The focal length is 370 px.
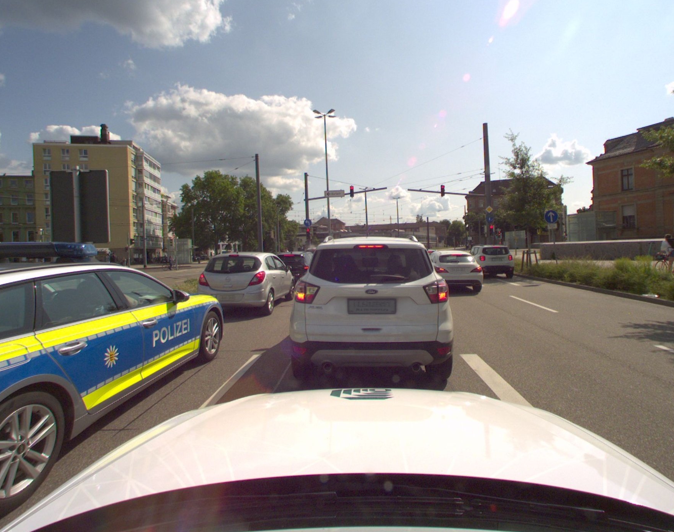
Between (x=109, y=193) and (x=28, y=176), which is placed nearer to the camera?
(x=109, y=193)

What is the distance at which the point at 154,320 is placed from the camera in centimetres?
395

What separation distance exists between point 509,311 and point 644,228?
139ft

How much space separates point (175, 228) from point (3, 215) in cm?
2789

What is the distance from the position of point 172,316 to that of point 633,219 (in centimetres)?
5059

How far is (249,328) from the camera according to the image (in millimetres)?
7452

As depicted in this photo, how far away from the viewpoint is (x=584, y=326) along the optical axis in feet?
22.5

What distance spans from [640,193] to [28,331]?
5125cm

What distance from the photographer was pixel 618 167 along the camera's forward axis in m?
40.7

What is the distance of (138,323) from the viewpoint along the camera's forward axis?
12.4ft

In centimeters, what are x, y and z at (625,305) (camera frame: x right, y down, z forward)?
(723, 98, 899)

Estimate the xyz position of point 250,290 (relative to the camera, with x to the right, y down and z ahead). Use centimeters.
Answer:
(-190, 53, 847)

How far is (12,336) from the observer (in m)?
2.44

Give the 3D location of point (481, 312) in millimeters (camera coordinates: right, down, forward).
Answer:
(3415, 1067, 8638)

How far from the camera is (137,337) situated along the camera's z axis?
3.60 meters

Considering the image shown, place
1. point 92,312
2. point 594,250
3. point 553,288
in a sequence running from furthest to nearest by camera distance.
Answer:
point 594,250 → point 553,288 → point 92,312

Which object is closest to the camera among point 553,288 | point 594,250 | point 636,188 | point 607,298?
point 607,298

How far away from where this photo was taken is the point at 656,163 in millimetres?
8994

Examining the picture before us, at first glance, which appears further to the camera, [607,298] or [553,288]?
[553,288]

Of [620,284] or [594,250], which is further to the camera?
[594,250]

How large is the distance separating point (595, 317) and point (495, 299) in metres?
3.11

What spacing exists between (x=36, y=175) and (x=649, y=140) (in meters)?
88.6

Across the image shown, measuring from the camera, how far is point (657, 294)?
9755 millimetres
